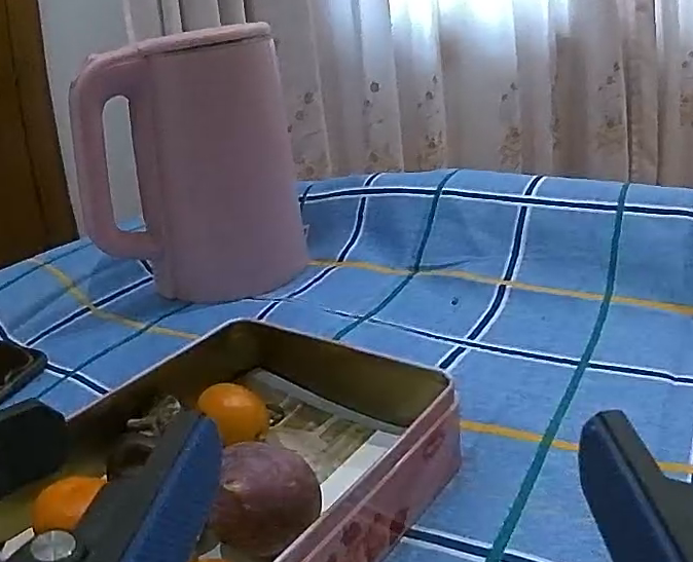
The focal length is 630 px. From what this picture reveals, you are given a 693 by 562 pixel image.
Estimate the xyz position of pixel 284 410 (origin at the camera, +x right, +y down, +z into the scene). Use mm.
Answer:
(-35, 73, 349)

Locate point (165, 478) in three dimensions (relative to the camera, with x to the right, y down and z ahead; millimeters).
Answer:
(-28, 31, 92)

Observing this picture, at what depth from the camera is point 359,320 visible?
44.0 cm

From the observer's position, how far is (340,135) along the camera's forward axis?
1.18 metres

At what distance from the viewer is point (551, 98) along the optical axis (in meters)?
1.35

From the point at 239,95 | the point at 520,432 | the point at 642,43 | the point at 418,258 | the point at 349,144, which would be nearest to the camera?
the point at 520,432

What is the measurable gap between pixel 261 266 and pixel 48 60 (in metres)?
0.79

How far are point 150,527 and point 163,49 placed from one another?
1.379ft

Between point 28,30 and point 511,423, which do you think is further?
point 28,30

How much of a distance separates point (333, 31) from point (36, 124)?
57.7cm

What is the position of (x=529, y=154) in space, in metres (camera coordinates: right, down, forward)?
(0.413, -0.287, 1.374)

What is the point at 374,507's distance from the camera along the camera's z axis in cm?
23.4

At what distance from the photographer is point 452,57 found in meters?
1.27

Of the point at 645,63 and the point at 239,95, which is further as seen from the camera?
the point at 645,63

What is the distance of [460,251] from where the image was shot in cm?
49.0

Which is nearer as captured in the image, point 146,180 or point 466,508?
point 466,508

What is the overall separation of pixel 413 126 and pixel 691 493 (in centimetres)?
120.7

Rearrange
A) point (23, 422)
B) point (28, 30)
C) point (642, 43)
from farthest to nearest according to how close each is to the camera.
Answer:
point (642, 43)
point (28, 30)
point (23, 422)

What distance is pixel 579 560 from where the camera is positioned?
0.22 meters

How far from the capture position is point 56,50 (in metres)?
1.00

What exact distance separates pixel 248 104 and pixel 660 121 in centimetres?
137.6

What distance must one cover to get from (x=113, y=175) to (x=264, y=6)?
0.39 m

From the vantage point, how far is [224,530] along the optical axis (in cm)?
23.4
